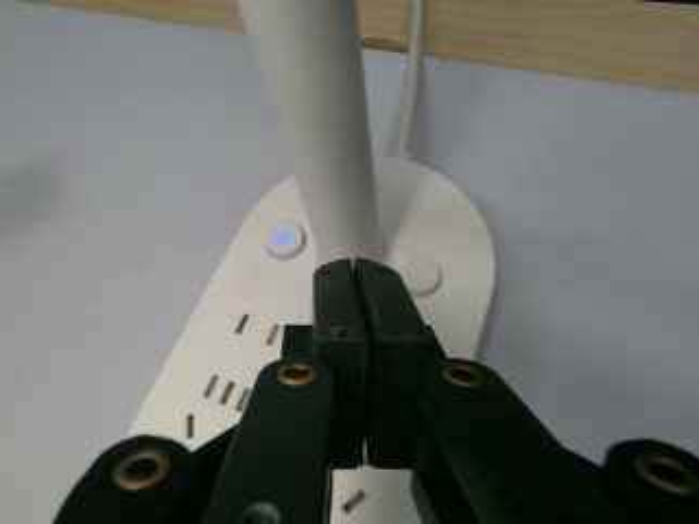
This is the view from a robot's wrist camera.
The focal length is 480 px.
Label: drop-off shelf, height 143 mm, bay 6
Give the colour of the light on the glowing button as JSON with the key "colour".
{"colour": "blue"}
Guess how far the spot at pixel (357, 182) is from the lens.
It's about 12.7 cm away.
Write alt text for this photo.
A black gripper with closed jaws is in front of a white device with a thick post, sockets and round buttons.
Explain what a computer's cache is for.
A cache keeps frequently used data close at hand so that it can be accessed faster.
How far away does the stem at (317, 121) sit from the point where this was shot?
10.5 cm from the camera.
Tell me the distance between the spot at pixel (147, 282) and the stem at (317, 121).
My estimate is 14.7 cm.
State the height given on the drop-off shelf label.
143 mm
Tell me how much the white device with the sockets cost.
I can't tell what it cost from the photo.
